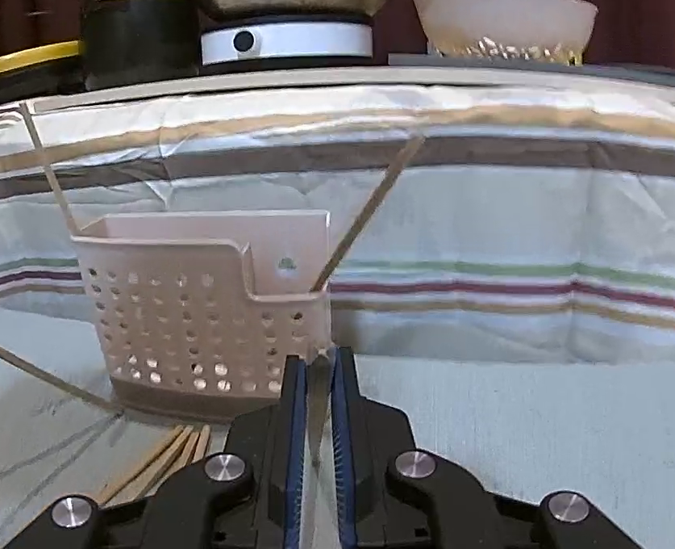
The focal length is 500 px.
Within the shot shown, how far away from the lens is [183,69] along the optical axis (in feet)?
2.41

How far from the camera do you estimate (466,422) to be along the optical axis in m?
0.35

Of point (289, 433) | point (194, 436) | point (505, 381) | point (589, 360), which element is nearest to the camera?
point (289, 433)

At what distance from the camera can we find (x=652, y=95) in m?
0.43

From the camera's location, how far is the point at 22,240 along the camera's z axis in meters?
0.62

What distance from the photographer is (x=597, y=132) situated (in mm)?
411

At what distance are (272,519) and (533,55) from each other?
55.6 centimetres

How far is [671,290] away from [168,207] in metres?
0.55

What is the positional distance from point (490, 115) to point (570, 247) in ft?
0.51

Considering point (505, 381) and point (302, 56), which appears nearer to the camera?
point (505, 381)

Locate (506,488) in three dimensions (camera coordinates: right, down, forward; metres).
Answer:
(0.109, 0.138, 0.284)

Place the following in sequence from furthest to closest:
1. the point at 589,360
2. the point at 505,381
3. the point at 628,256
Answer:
the point at 589,360 → the point at 628,256 → the point at 505,381

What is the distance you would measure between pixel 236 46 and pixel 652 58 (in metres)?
0.75

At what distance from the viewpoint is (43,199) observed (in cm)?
58.6

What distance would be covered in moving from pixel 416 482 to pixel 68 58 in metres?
0.93

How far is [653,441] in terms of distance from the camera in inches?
11.79

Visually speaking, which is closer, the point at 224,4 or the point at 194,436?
the point at 194,436

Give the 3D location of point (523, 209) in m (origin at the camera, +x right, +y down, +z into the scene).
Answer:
(0.182, -0.062, 0.455)

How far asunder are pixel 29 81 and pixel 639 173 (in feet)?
3.01

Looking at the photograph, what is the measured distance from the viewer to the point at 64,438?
32.9 centimetres

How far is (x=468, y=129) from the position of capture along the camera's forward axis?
0.44 metres

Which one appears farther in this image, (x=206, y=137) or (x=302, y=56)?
(x=302, y=56)

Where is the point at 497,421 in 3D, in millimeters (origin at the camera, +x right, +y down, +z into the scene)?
(121, 111, 347)
